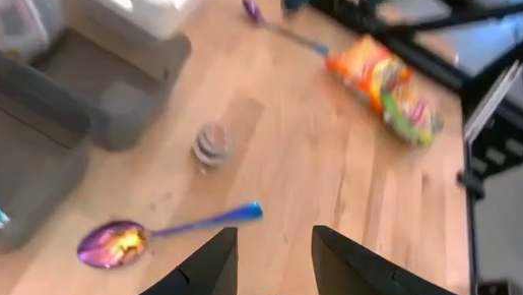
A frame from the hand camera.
Aligning the claw with the iridescent spoon near column 112, row 247 in the gripper's frame takes 13.6 cm to the left and 11.4 cm down.
From where the picture was taken, the iridescent spoon near column 112, row 247 is about 31.6 cm away.
